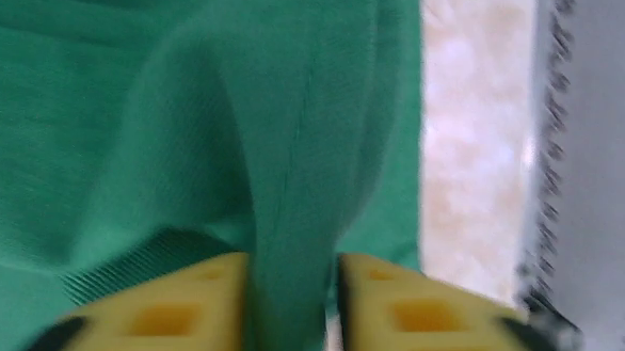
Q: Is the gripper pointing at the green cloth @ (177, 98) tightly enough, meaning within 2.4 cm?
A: no
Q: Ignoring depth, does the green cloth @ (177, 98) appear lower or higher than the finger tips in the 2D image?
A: higher
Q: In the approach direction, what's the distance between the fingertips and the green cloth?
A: 6.5 cm
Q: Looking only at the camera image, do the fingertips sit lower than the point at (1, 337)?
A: no
